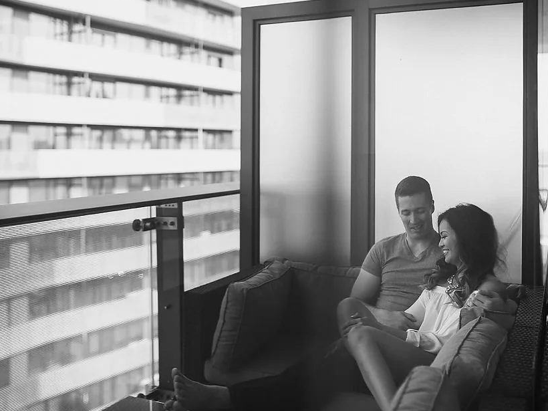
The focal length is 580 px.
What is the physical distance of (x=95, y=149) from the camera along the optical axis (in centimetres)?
142

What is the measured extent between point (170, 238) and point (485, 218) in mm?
776

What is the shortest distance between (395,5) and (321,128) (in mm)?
334

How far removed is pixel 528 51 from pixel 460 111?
19cm

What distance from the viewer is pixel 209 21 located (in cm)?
147

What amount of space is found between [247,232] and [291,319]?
9.4 inches

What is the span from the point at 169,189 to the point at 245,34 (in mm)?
435

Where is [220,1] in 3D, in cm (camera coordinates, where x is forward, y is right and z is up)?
(147, -14, 52)

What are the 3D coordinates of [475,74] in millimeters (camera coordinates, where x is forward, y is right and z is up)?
(1312, 456, 297)

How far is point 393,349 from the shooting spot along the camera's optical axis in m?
1.33

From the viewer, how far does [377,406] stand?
132 cm

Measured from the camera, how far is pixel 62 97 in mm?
1403

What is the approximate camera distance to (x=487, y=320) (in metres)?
1.32

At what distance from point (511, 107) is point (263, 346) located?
0.80 m

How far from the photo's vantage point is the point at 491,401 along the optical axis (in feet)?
4.18

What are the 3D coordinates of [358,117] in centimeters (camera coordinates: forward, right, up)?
(138, 20, 21)

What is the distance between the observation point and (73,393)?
1.45m

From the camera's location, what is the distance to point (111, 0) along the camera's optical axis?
145 centimetres
